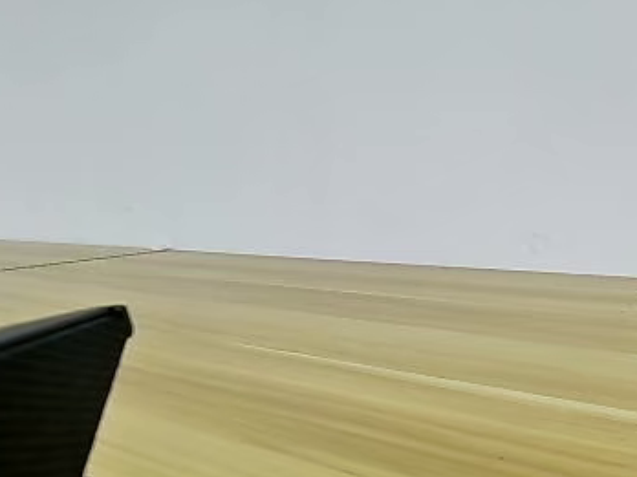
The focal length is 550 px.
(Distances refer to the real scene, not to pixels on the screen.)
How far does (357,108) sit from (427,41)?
124 millimetres

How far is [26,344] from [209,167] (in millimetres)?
808

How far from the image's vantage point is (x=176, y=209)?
0.911m

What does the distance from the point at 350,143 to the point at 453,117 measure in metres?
0.147

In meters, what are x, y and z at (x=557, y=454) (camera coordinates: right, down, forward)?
(0.124, 0.113, 0.273)

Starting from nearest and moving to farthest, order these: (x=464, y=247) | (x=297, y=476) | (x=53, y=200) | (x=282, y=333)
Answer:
(x=297, y=476), (x=282, y=333), (x=464, y=247), (x=53, y=200)

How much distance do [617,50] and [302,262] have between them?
482 mm

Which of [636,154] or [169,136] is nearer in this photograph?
[636,154]

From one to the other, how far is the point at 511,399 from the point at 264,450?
0.153 meters

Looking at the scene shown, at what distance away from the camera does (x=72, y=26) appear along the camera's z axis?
3.081 feet

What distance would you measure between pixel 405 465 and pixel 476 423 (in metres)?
0.058

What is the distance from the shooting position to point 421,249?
2.348 feet

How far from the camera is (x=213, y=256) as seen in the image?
2.858ft

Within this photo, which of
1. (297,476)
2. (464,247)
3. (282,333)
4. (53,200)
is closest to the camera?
(297,476)

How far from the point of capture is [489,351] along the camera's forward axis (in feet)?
1.365

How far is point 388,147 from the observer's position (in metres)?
0.708

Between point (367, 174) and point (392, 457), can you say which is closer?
point (392, 457)

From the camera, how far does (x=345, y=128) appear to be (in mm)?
736

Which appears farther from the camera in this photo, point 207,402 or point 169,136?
point 169,136

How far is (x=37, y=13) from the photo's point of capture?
38.21 inches

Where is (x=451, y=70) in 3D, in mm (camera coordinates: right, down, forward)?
(156, -199, 641)

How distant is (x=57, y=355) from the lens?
8.0cm

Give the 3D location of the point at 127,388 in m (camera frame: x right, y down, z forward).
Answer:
(-0.131, 0.105, 0.415)
